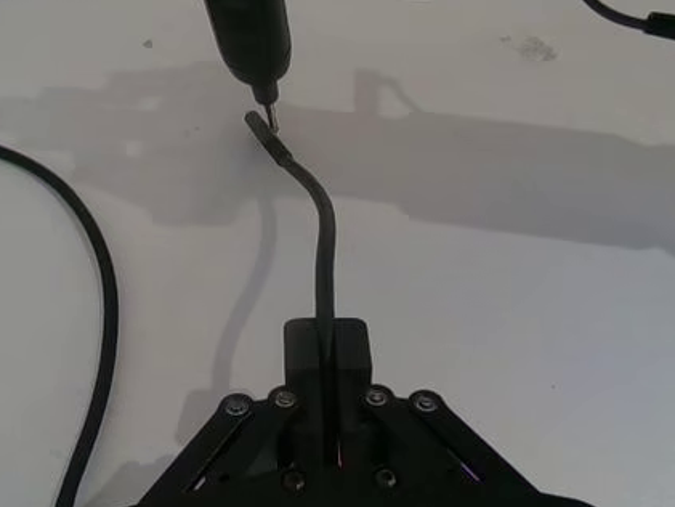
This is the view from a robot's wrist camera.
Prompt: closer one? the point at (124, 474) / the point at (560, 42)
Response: point at (124, 474)

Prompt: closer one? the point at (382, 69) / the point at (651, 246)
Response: point at (651, 246)

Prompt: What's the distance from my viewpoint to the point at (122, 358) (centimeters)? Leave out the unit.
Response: 21.7

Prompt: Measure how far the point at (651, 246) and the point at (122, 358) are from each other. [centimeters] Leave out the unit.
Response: 22.8

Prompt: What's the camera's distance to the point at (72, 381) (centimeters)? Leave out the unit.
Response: 21.0

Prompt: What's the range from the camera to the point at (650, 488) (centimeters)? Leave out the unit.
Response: 20.7

